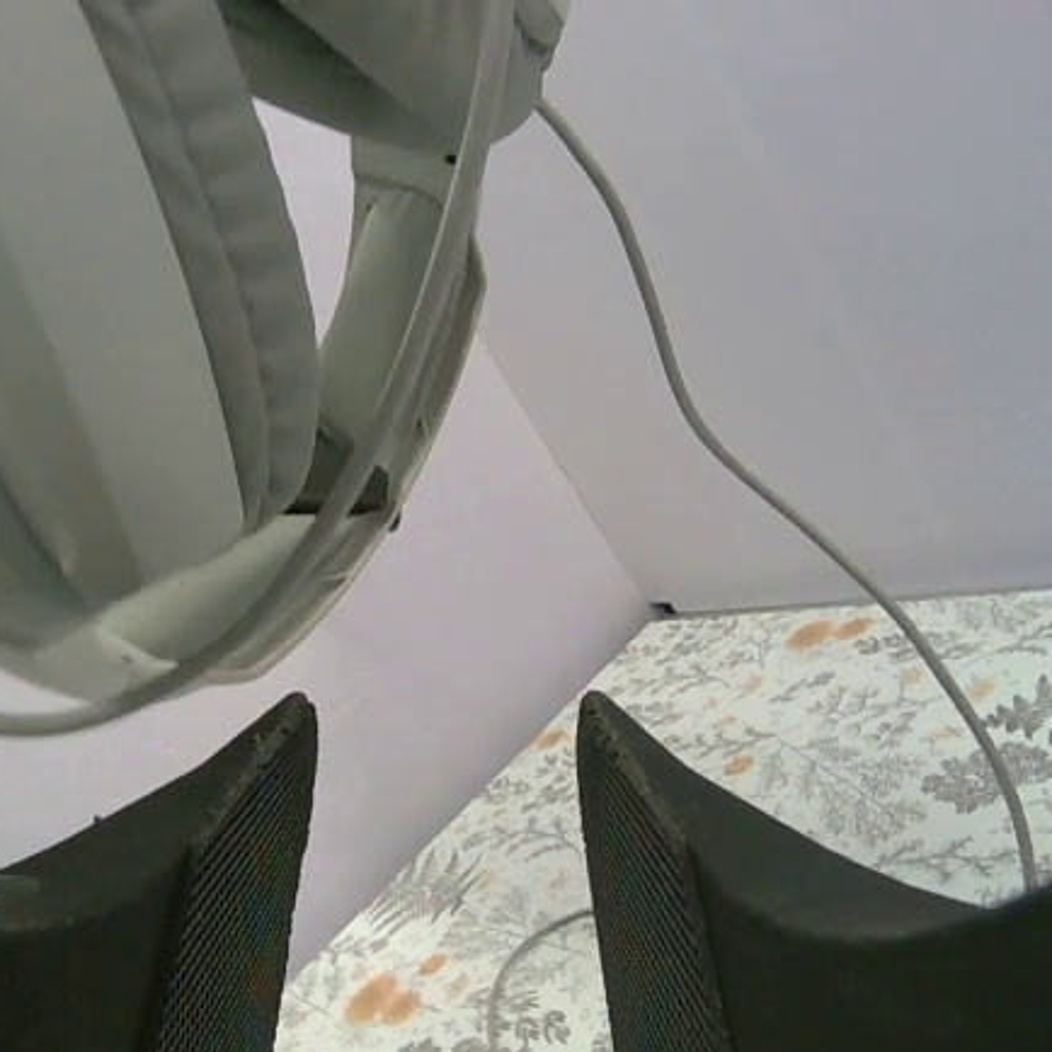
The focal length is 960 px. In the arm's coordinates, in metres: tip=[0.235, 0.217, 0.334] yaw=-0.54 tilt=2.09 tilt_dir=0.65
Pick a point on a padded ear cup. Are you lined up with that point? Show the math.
Padded ear cup: pixel (168, 54)
Spot straight below the gripper: (443, 714)
Error right in the picture ≈ 0.022 m (measured parallel to the ground, though from here the point appears left of the landing spot)
Error up in the picture ≈ -0.023 m (measured parallel to the ground, though from here the point appears above the landing spot)
Picture right, in the arm's axes = (cos(yaw), sin(yaw)) = (cos(-0.54), sin(-0.54)) = (0.858, -0.514)
Picture up, in the arm's axes = (-sin(yaw), cos(yaw)) = (0.514, 0.858)
Move = error right * picture right + error up * picture up = 0.022 * (0.858, -0.514) + (-0.023) * (0.514, 0.858) = (0.007, -0.031) m
Goal = tip + move = (0.235, 0.217) + (0.007, -0.031) = (0.242, 0.186) m
Length of the move = sqrt(0.007^2 + (-0.031)^2) = 0.032 m
Lined up (within 0.02 m)? 0.032 >= 0.02, so no
